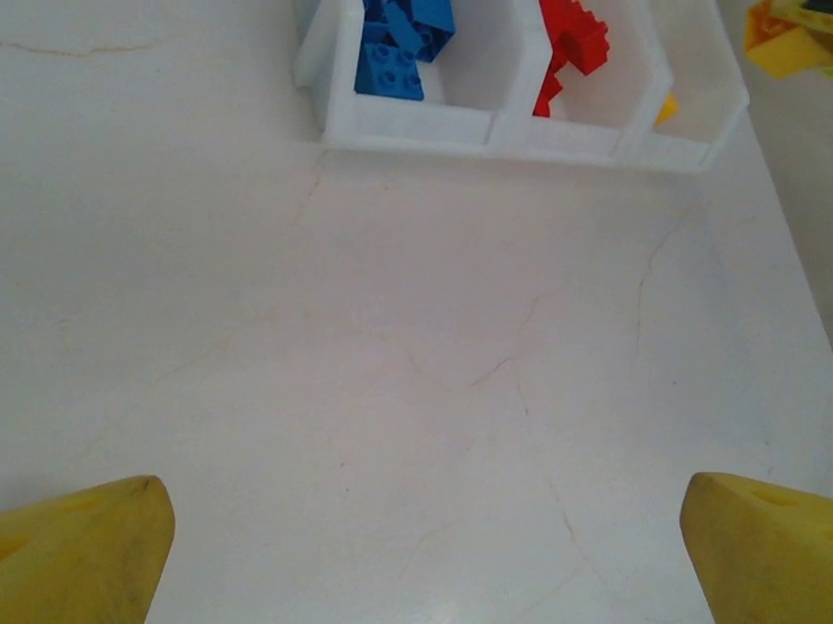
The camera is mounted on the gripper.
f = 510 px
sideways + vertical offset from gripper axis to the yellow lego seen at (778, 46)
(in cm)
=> Shift 21.3 centimeters to the right and 8.4 centimeters up.
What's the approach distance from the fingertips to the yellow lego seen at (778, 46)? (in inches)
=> Approx. 10.8 inches.
